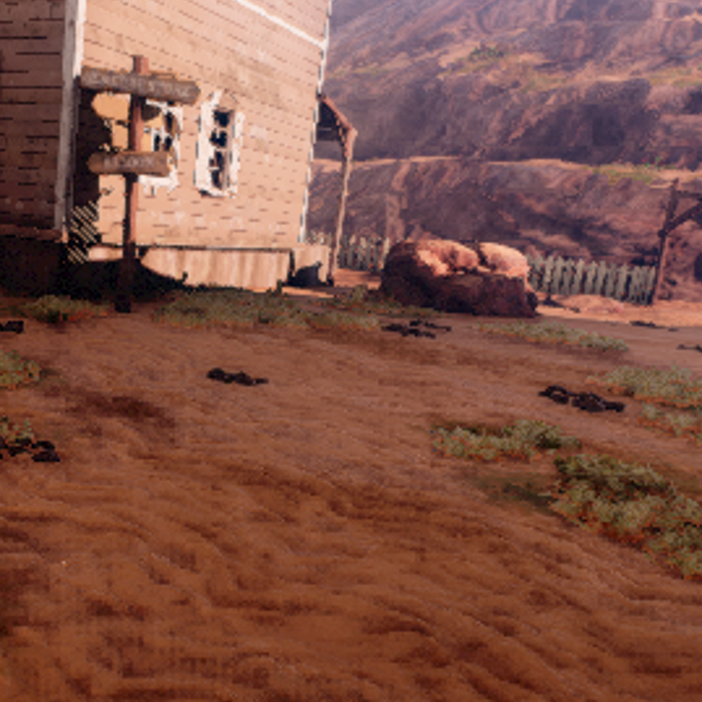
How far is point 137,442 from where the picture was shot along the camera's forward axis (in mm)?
5399

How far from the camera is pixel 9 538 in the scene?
3.56 meters

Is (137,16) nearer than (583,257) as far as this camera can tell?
Yes

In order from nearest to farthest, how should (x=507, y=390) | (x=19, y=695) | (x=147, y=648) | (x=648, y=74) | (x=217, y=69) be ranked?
(x=19, y=695) < (x=147, y=648) < (x=507, y=390) < (x=217, y=69) < (x=648, y=74)

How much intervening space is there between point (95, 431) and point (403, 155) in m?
31.3

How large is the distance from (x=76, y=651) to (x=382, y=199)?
1050 inches

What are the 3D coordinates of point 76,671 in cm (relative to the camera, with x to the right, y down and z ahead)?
(-92, 108, 261)

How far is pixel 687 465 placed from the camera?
701cm

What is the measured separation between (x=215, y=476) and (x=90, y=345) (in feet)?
13.6

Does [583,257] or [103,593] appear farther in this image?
[583,257]

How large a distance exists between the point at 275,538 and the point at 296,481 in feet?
3.37

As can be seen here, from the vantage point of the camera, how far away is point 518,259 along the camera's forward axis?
17728 millimetres

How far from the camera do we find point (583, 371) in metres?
11.1

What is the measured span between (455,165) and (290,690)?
2747cm

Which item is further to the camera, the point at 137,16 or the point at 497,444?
the point at 137,16

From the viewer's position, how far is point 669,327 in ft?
60.4

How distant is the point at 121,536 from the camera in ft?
12.4

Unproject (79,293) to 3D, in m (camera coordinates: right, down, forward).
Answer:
(-4.01, -0.83, 11.80)

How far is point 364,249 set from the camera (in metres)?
27.1

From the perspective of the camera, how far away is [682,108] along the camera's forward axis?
30129mm

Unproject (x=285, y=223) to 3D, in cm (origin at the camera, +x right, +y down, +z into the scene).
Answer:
(-149, -261, 1770)

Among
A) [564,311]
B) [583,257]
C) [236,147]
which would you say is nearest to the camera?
[236,147]

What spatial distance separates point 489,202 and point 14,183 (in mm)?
18229
